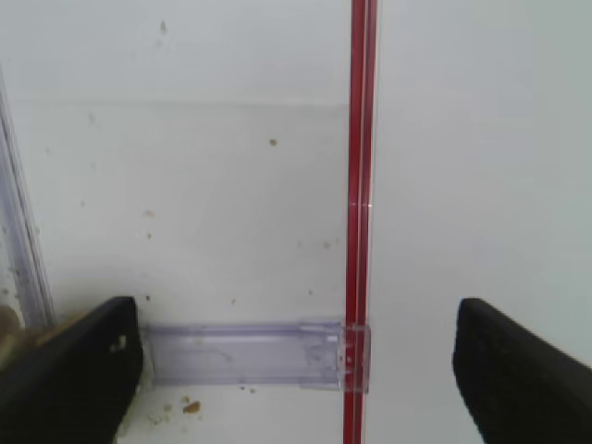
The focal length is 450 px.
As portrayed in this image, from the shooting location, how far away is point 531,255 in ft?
0.737

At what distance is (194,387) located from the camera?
0.250m

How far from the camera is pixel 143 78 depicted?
197 mm

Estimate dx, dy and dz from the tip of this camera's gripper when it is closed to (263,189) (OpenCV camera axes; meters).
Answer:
(-0.017, -0.042, 0.094)

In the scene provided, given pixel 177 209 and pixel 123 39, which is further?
pixel 177 209

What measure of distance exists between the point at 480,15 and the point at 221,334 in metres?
0.194

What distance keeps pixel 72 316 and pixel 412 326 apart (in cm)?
17.7

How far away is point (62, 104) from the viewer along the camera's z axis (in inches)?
7.91

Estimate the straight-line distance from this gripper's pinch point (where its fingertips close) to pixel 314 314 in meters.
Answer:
0.119

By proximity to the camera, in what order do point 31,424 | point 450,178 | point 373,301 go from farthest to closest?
point 373,301 > point 450,178 > point 31,424

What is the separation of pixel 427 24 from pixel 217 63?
90mm

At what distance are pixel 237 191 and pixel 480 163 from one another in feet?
0.374

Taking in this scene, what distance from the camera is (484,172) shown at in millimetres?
211

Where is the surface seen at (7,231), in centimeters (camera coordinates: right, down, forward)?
(-14.1, 1.1, 22.0)

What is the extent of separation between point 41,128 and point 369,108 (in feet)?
0.483

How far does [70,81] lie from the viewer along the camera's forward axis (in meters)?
0.198

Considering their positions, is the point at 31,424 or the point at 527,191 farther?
the point at 527,191

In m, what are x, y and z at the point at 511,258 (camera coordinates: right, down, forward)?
(0.106, 0.025, 0.225)

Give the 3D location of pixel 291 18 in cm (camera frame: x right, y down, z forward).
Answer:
(-0.3, -7.9, 18.9)

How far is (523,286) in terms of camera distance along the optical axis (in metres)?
0.230

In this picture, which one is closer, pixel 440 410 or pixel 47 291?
pixel 47 291

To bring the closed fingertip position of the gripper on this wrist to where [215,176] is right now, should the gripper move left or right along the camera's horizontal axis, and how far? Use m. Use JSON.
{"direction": "left", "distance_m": 0.039}

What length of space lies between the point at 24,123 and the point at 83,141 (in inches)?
1.04

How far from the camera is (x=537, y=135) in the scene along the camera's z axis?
20.6cm

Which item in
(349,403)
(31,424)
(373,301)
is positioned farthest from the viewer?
(349,403)

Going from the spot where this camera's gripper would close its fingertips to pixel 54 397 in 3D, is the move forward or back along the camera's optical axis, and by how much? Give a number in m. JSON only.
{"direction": "back", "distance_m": 0.038}

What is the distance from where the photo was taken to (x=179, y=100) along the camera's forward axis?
0.200 meters
